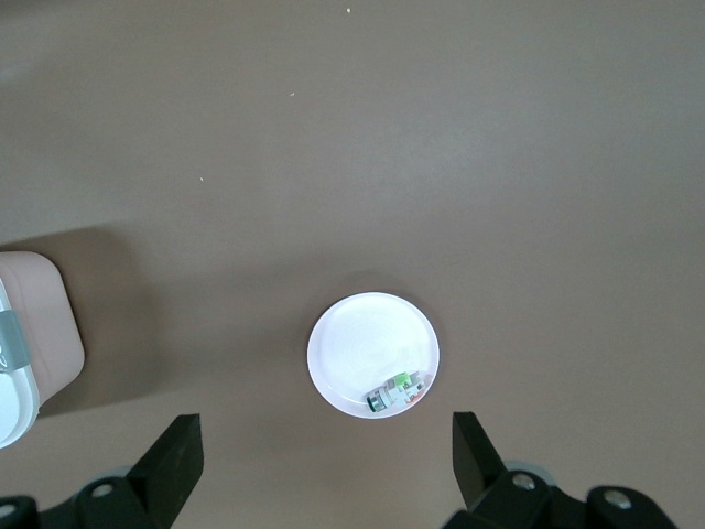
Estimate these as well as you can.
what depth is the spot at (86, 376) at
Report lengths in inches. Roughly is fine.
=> around 25 inches
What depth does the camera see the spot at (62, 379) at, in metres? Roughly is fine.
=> around 0.56 metres
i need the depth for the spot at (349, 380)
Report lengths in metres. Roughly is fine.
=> around 0.62 metres
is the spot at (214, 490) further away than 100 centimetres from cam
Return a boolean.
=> false
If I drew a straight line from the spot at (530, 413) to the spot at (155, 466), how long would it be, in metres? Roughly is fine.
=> around 0.62 metres
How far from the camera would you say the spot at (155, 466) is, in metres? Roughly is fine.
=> around 0.12 metres
